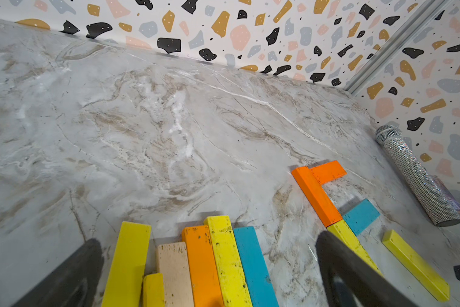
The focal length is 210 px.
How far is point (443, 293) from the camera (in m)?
0.289
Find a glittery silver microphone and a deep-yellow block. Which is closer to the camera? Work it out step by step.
Glittery silver microphone: at (440, 210), depth ~ 39.4 cm
Deep-yellow block: at (122, 294), depth ~ 17.2 cm
Comparison: 17.2 < 39.4
Closer to the camera: deep-yellow block
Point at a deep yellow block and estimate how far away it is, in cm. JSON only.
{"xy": [340, 229], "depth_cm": 29.7}
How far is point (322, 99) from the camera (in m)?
0.592
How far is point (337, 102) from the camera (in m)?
0.610
